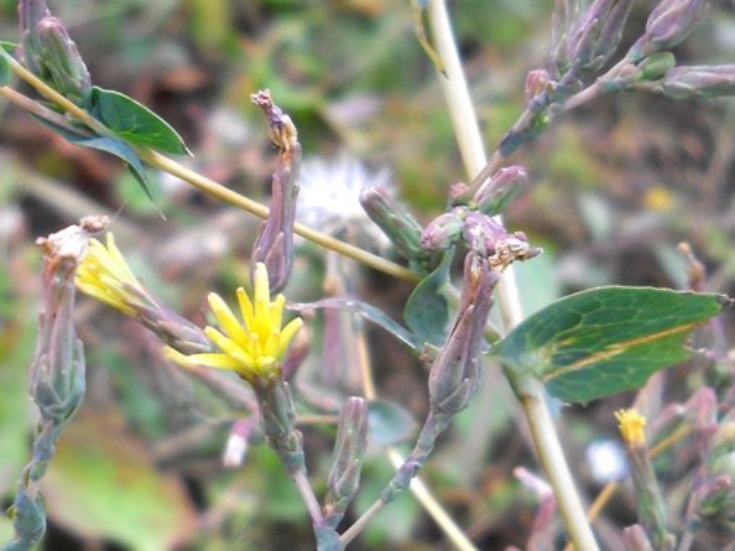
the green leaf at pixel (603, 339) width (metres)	0.008
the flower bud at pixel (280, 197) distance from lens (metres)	0.154
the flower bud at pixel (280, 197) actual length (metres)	0.015
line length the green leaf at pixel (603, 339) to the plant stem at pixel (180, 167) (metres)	0.036
